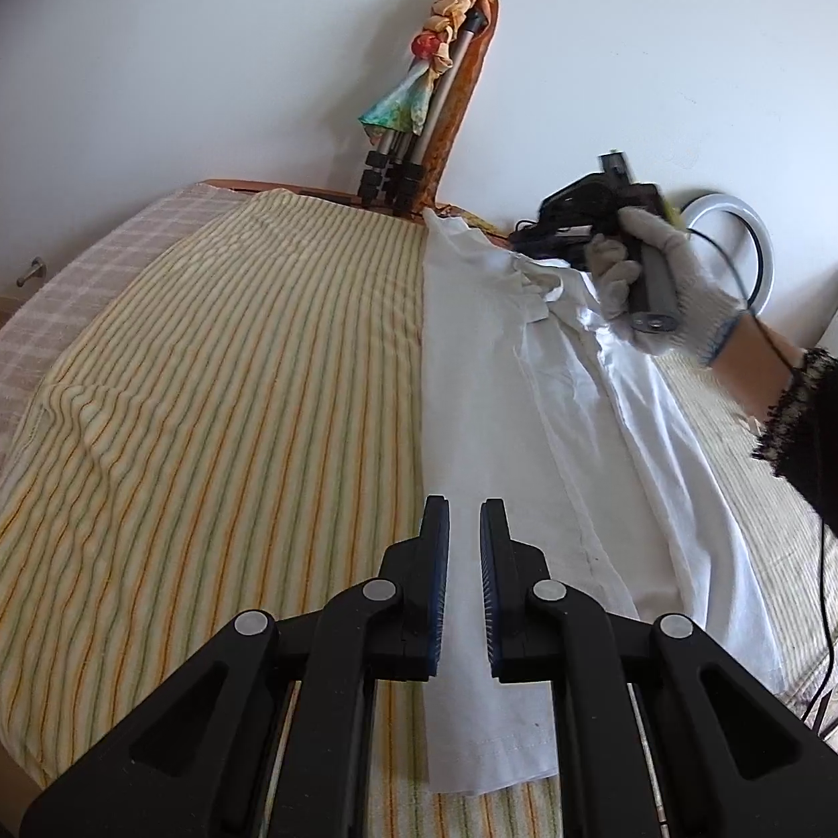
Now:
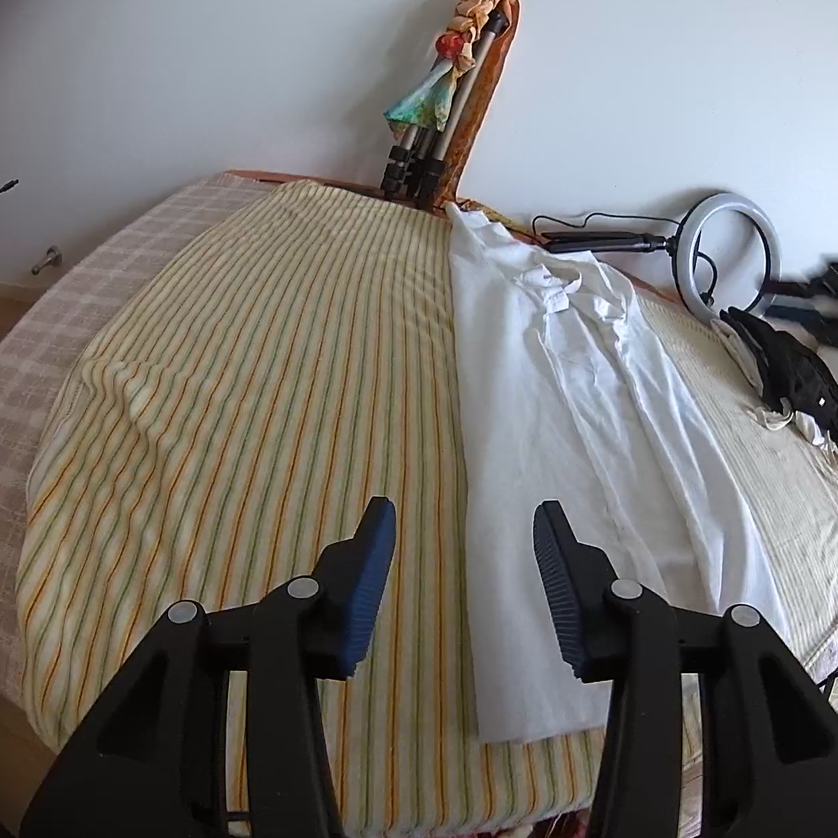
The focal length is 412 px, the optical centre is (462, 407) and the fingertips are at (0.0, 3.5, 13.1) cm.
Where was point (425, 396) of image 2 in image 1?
[386, 416]
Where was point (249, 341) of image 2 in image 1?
[207, 361]
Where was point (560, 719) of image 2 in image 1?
[517, 766]
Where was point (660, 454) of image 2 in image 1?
[644, 474]
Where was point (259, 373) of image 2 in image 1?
[214, 395]
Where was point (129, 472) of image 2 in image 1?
[83, 501]
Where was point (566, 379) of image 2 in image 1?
[541, 394]
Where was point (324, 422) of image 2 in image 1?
[277, 447]
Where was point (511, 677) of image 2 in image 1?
[464, 724]
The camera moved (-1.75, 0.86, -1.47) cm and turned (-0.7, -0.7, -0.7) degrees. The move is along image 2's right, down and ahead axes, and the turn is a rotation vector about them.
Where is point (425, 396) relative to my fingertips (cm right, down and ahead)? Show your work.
Match in image 1: (386, 416)
Lens distortion: small
Corrected for the turn = (386, 416) rotated by (0.7, 0.7, 0.7) degrees = (391, 410)
Parallax in x = 391 - 425 = -34 px
Pixels from centre = 391 - 462 = -71 px
Depth = (focal length * move right - pixels from centre * move ahead) / parallax = (412 * (-1.75) - (-71) * (-1.47)) / (-34) = (-721 - 104.37) / (-34) = -825.37 / (-34) = 24.3 cm
Right of the camera = (x - centre x) * depth / focal length = (425 - 462) * 24.3 / 412 = -2.2 cm
Down from the camera = (y - centre y) * depth / focal length = (396 - 407) * 24.3 / 412 = -0.6 cm
Offset = (right, down, depth) - fingertips = (-2.2, -0.6, 24.3) - (0.0, 3.5, 13.1) = (-2.2, -4.1, 11.2) cm
Between the fingers? no
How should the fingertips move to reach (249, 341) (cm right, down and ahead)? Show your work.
Match in image 1: (207, 361)
Lens distortion: too large to triangulate
Depth by eye: about 21.9 cm
Right of the camera: about -12.6 cm
Down from the camera: about -3.9 cm
Offset = (right, down, depth) - fingertips = (-12.6, -3.9, 21.9) - (0.0, 3.5, 13.1) = (-12.6, -7.4, 8.8) cm
Between the fingers? no
